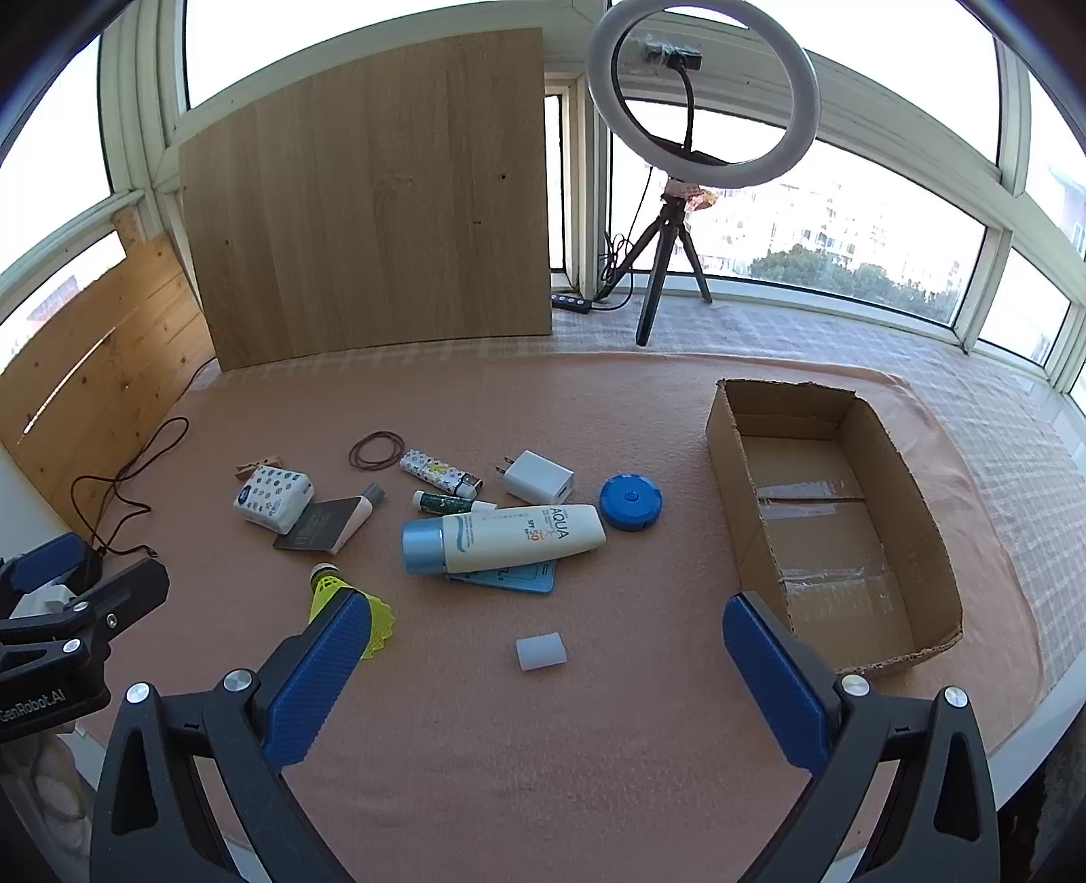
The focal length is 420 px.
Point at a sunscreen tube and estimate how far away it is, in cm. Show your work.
Position in the image: (526, 534)
Endpoints: (402, 549), (602, 527)
Apparent size = √((602 − 402)² + (549 − 527)²) = 201 px
True size ≈ 14.2 cm
Depth = focal length × true size / apparent size = 420 × 14.2 / 201 = 29.7 cm
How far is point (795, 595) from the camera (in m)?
0.264
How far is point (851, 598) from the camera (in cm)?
25.6
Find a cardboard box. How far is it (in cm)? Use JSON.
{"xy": [835, 534], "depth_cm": 29.7}
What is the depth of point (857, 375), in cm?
45.1
